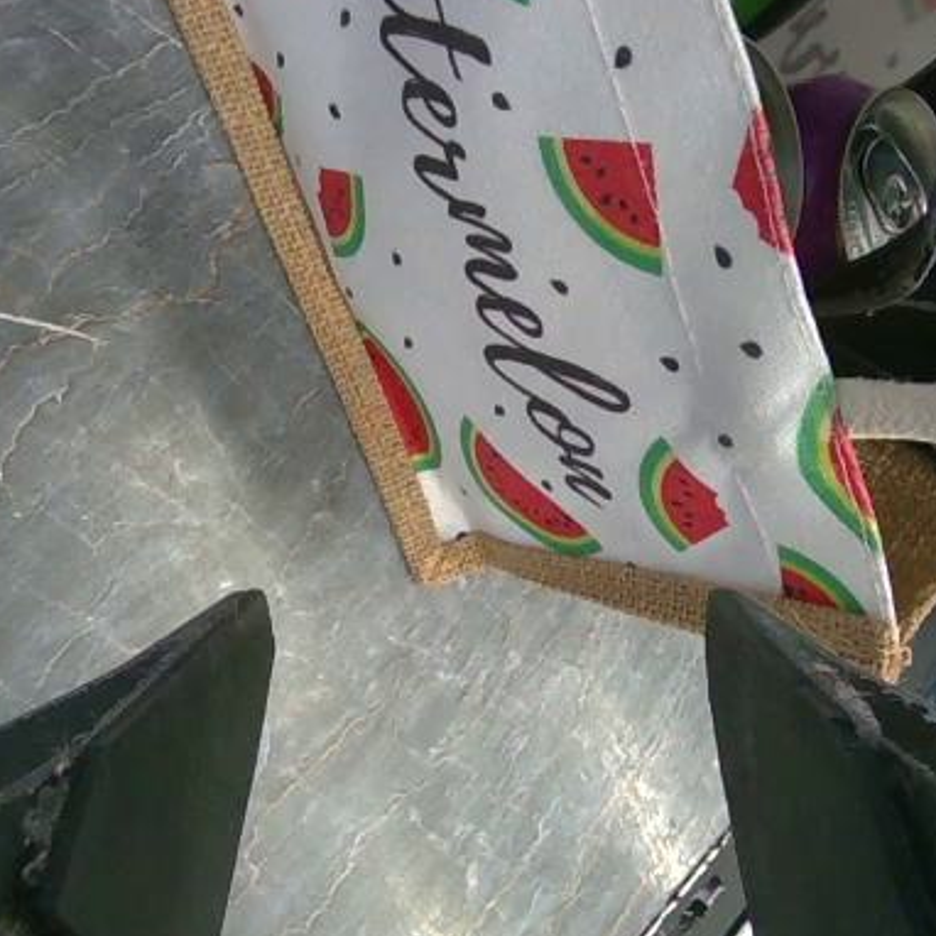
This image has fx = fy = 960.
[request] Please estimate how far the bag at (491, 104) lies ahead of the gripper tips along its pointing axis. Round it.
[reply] 9 cm
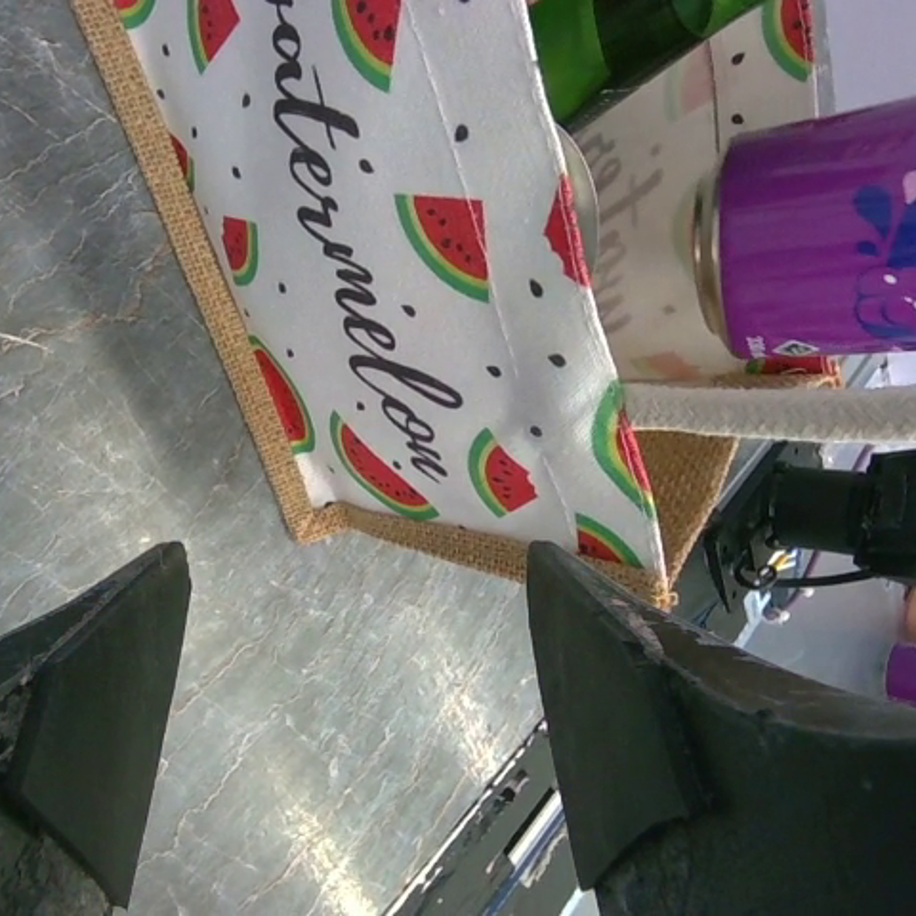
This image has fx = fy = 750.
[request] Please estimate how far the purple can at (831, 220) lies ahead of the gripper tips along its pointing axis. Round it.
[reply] 8 cm
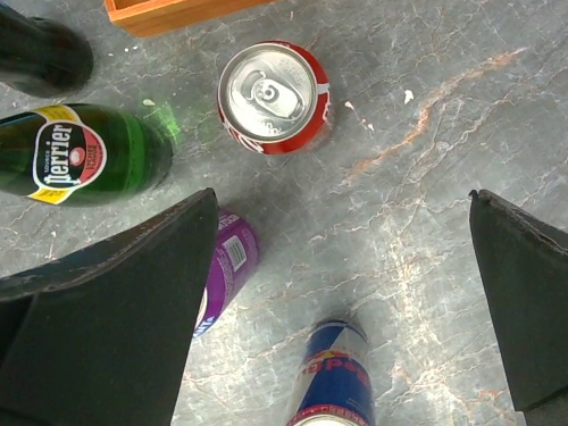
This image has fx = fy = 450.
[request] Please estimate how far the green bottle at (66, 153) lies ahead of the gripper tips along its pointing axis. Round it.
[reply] 7 cm
